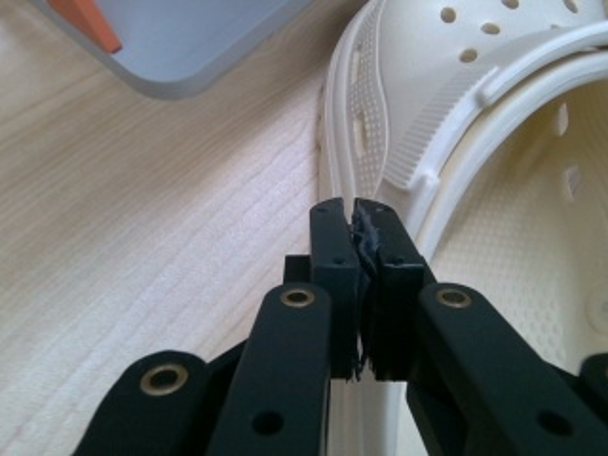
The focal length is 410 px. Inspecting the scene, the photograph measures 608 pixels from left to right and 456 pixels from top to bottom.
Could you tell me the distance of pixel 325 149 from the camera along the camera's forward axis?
0.17 m

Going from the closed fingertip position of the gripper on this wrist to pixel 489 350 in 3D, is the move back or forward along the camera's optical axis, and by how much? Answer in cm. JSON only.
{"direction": "back", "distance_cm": 5.1}

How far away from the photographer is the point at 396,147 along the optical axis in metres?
0.12

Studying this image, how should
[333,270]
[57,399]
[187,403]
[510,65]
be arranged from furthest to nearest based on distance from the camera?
[57,399], [510,65], [333,270], [187,403]

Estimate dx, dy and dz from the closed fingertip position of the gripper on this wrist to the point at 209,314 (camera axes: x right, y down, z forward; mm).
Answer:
(-47, 31, 45)

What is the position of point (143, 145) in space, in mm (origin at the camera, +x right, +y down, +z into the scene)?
(-69, -35, 176)

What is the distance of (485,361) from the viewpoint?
2.30 inches

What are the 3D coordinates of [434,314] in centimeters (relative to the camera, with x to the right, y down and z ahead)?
(2.2, 1.5, 7.0)

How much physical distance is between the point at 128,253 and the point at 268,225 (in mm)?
56

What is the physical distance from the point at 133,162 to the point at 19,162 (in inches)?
1.71

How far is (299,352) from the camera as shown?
0.204ft

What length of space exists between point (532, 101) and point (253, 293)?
0.11 meters

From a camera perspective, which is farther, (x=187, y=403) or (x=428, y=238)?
(x=428, y=238)

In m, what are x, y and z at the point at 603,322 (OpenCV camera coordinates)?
(0.126, 0.040, 0.172)

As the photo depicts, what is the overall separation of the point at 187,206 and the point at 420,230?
0.327ft

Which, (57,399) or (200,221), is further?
(200,221)

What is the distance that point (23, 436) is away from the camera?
0.440 feet

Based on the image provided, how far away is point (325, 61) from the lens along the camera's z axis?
0.21 m

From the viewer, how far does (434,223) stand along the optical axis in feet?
0.36

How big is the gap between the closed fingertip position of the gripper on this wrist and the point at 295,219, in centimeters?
6.6

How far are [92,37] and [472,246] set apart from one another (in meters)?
0.19

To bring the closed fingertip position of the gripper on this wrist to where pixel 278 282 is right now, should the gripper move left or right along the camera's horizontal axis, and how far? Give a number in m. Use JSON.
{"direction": "left", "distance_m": 0.021}

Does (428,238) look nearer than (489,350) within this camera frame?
No

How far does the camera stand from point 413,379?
0.269 feet

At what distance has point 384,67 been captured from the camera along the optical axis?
0.499ft

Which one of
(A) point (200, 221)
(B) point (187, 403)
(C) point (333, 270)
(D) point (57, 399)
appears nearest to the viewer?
(B) point (187, 403)

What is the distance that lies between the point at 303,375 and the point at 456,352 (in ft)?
0.08
